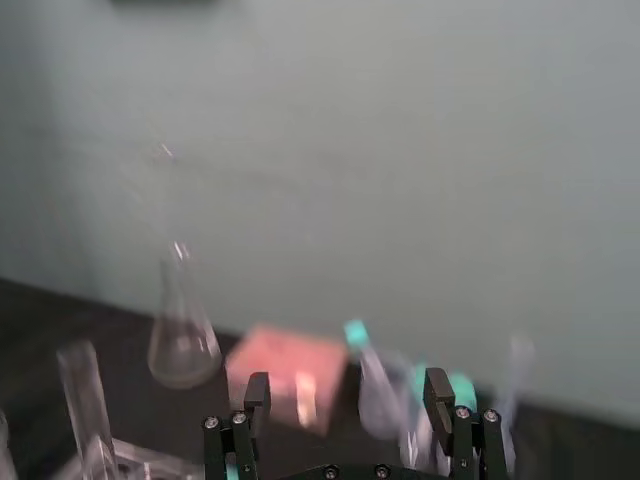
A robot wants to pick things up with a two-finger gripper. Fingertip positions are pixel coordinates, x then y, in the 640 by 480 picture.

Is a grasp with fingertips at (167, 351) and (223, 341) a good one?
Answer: Yes

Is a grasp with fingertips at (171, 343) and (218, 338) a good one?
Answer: Yes

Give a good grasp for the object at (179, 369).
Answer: [[168, 348], [226, 343]]

